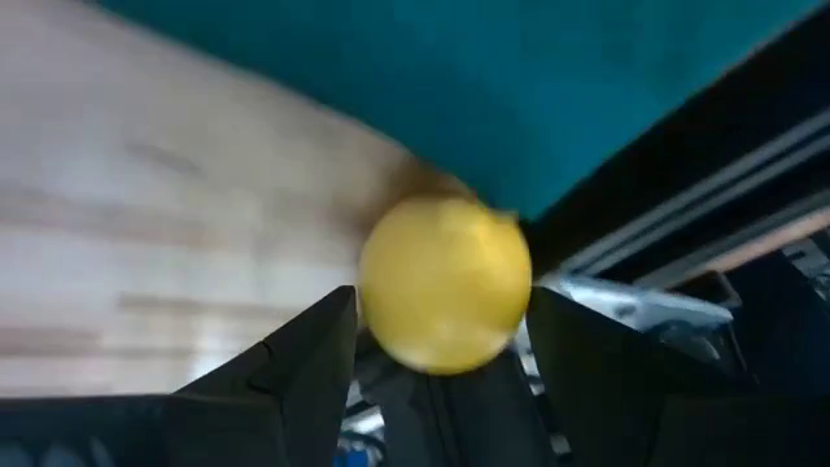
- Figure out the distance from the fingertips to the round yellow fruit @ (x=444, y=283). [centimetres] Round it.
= 2
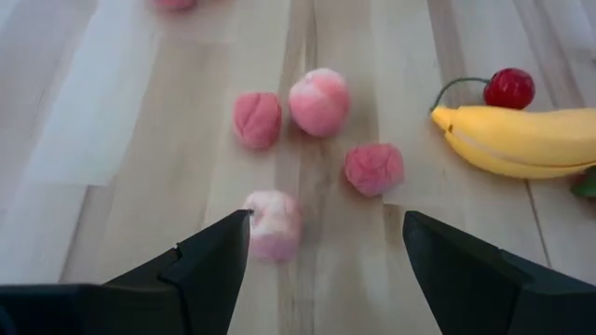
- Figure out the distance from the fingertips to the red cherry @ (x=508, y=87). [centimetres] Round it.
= 14
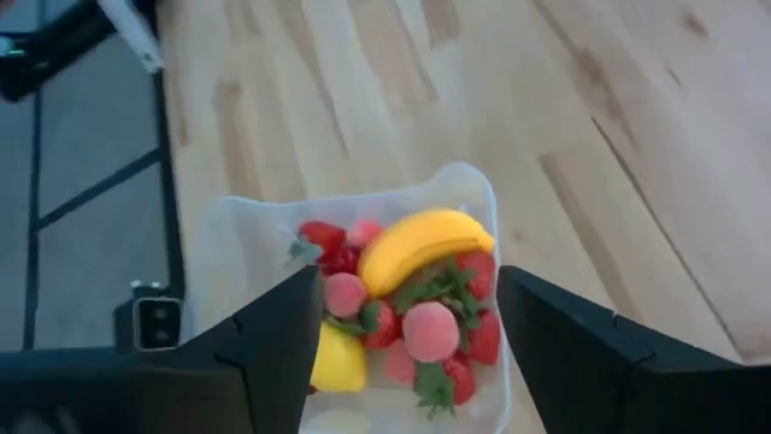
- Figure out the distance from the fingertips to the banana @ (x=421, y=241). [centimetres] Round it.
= 15
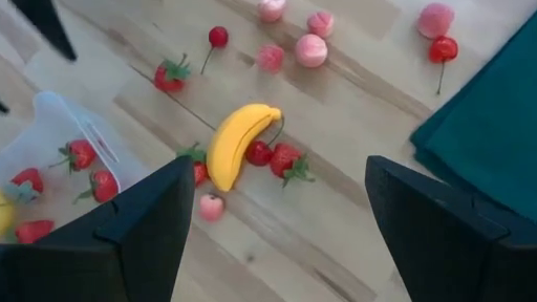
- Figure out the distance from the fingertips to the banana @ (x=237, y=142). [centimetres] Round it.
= 22
